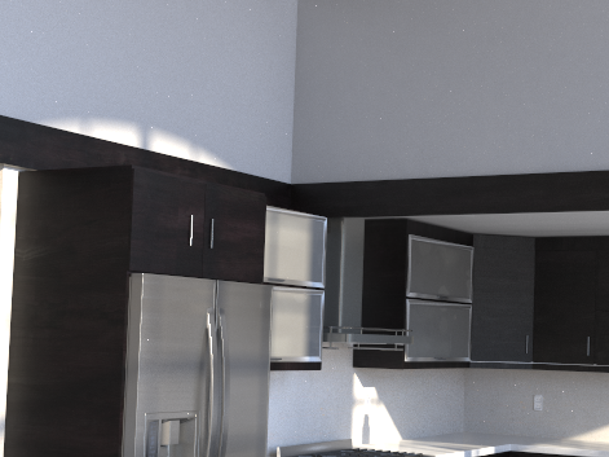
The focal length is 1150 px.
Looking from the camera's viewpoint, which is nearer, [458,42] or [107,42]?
[107,42]

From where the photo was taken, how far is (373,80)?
627cm

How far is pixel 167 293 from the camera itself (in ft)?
15.1

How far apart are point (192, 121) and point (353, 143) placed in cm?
96

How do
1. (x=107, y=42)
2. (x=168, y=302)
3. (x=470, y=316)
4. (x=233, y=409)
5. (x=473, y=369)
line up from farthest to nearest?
(x=473, y=369), (x=470, y=316), (x=107, y=42), (x=233, y=409), (x=168, y=302)

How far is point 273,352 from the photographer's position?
5.75 m

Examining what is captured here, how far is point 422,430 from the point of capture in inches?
306

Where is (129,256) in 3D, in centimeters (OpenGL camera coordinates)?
(-67, -11, -453)

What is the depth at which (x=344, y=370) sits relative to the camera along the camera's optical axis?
6.96 metres

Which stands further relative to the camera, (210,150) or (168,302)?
(210,150)

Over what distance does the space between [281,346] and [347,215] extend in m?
0.87

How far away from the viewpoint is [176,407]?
15.2 feet

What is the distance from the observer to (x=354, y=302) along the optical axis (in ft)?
21.3

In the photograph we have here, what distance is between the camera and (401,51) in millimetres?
6190

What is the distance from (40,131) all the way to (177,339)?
108cm

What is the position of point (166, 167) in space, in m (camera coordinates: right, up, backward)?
(-0.65, 0.29, -5.61)

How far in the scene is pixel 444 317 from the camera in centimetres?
729

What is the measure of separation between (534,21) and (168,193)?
220 centimetres

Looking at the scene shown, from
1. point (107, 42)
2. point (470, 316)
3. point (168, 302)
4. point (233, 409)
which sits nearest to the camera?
point (168, 302)

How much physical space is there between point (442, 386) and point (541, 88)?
117 inches

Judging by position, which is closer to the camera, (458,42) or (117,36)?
(117,36)

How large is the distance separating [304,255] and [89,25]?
1.58 m

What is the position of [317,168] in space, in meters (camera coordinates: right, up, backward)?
(0.08, 0.33, -6.42)
